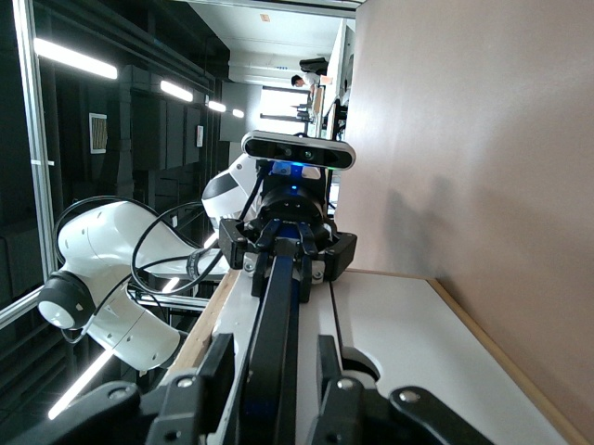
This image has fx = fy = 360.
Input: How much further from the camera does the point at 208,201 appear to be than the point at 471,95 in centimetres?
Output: 14.5 cm
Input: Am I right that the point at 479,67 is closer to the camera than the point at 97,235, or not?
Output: yes
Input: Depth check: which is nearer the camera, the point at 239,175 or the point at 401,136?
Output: the point at 239,175
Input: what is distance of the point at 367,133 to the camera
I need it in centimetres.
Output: 85.1 cm
